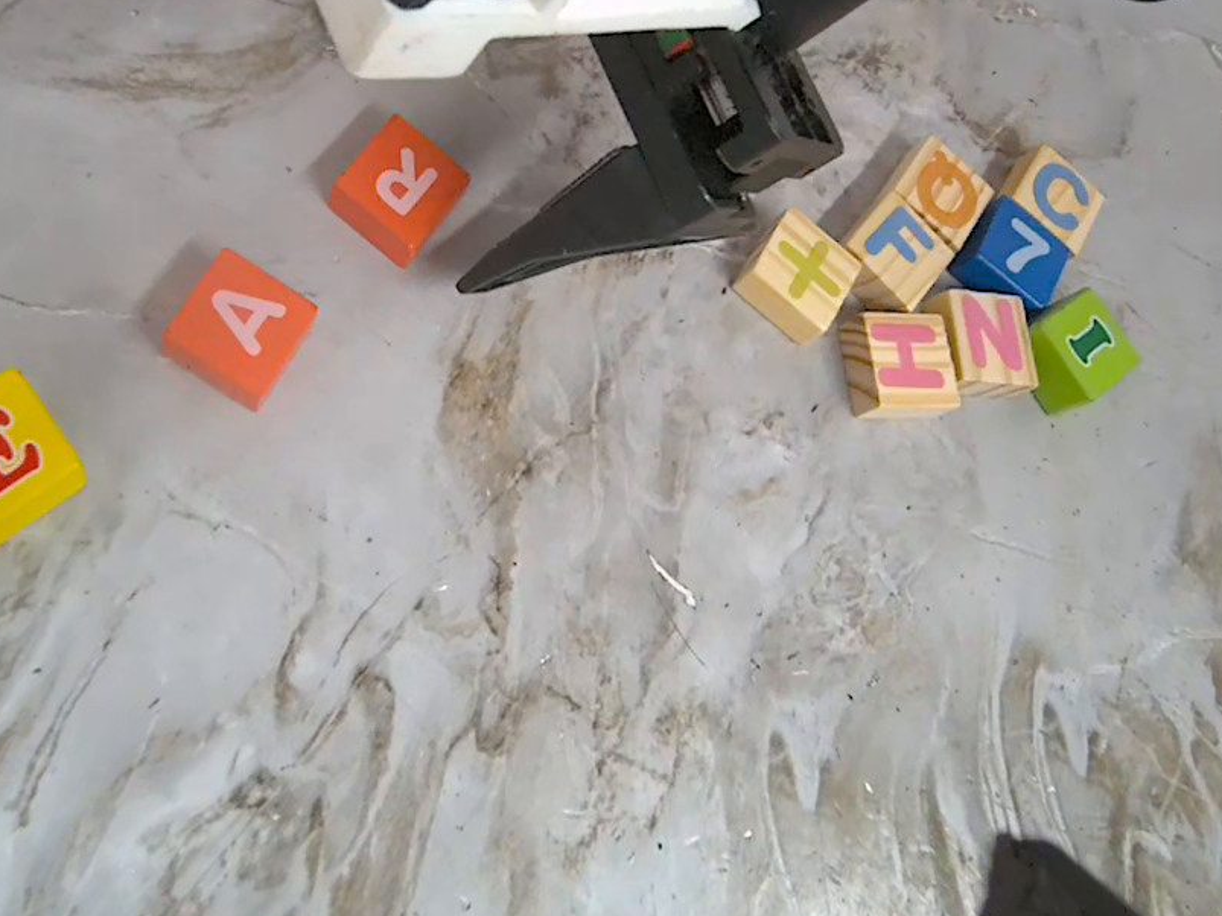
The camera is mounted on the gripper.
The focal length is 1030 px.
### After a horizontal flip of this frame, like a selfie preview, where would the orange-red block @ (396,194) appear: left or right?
right

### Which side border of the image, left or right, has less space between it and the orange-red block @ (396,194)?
left

